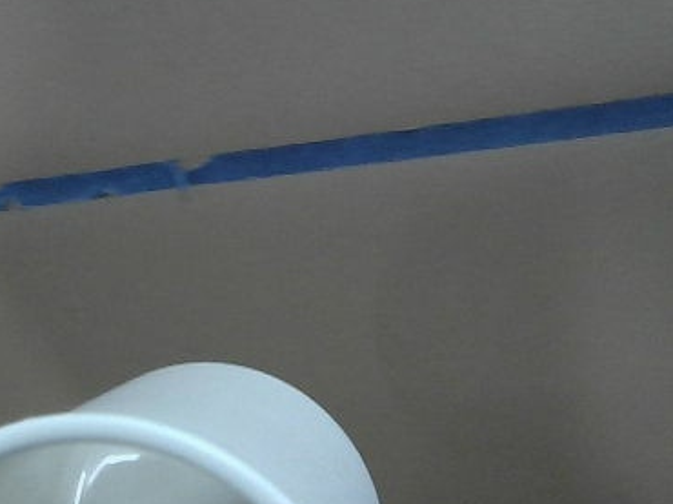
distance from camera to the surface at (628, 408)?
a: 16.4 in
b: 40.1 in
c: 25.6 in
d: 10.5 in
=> d
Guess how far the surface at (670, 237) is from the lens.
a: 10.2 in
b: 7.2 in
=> a
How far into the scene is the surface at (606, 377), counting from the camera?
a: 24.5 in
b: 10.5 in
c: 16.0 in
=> b
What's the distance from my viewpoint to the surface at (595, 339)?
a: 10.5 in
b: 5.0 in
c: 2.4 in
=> a
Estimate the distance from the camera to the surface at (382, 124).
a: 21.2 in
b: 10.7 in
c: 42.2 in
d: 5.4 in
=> b
